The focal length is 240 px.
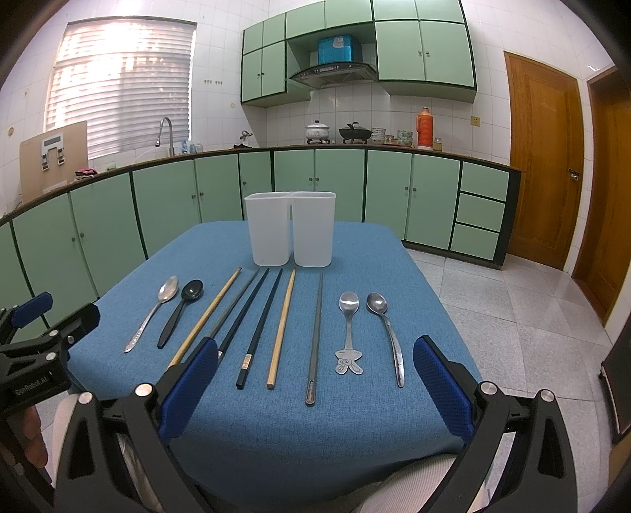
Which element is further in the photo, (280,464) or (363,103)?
(363,103)

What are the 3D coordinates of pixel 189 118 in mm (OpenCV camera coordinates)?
(-1195, -1428, 1752)

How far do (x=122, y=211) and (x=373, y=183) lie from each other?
1804 millimetres

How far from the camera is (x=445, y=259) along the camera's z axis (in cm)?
167.7

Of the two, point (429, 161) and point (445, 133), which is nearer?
point (429, 161)

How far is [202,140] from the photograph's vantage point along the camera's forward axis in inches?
77.22

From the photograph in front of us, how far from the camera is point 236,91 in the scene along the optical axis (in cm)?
208.1

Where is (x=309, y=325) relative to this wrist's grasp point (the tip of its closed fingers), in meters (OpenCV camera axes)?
(-0.008, 0.031, 0.159)

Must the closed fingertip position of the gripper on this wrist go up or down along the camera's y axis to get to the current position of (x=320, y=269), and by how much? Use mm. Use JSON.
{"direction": "up", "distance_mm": 36}

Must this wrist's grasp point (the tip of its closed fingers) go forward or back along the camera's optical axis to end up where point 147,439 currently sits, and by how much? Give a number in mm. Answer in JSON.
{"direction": "back", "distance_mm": 88}

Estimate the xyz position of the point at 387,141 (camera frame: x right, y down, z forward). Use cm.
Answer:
(59.0, -104.5, 173.6)

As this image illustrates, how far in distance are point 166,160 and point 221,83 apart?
4.565ft

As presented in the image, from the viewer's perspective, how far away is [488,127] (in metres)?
1.48

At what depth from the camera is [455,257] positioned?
1.67 metres

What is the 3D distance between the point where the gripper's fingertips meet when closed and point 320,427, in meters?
0.10

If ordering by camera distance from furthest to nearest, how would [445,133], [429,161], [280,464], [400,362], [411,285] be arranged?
[445,133] > [429,161] > [411,285] > [400,362] > [280,464]

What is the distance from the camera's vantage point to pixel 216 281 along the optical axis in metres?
0.38

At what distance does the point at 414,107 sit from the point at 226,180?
1.83m

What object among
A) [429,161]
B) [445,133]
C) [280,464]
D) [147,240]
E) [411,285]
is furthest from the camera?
[445,133]

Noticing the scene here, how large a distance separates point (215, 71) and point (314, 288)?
8.931 feet

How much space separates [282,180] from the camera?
87.45 inches

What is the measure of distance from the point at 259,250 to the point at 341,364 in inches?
10.32

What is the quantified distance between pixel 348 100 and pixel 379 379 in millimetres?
2628

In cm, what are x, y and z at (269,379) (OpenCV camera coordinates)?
(-4.3, 10.2, 20.7)

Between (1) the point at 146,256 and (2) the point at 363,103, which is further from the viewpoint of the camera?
(2) the point at 363,103

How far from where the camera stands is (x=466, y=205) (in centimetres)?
147.2

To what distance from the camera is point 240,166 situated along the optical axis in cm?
186.9
